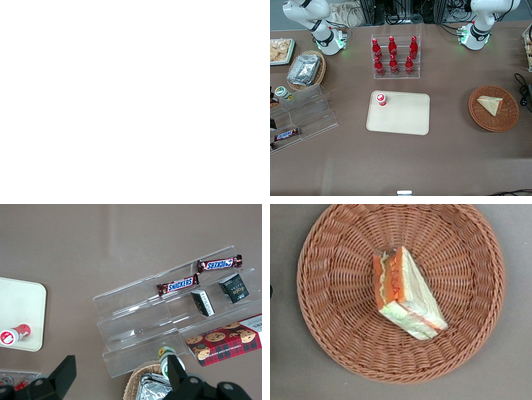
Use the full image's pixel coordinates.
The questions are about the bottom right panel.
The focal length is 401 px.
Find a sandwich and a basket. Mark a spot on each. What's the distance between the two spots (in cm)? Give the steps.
Sandwich: at (404, 294), depth ~ 48.8 cm
Basket: at (334, 241), depth ~ 58.5 cm
Difference in the image plane ~ 12.7 cm
Depth difference = 58.5 - 48.8 = 9.7 cm
Straight-line distance = sqrt(difference in the image plane**2 + depth difference**2) = sqrt(12.7**2 + 9.7**2) = 16.0 cm
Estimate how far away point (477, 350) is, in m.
0.578
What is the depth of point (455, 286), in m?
0.605
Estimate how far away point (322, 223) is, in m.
0.551
